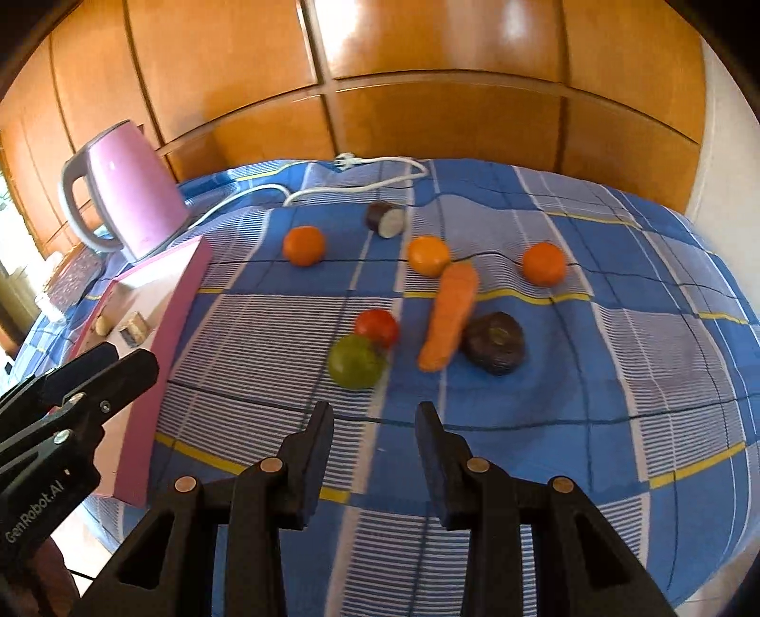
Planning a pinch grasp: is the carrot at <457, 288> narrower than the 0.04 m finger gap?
yes

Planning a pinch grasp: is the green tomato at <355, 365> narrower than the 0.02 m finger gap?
no

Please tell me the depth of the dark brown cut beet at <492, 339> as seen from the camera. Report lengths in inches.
6.6 in

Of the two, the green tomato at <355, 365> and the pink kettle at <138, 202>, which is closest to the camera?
the green tomato

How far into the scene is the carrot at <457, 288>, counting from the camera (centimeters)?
19.8 cm

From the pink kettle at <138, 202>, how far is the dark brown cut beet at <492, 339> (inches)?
19.3 in

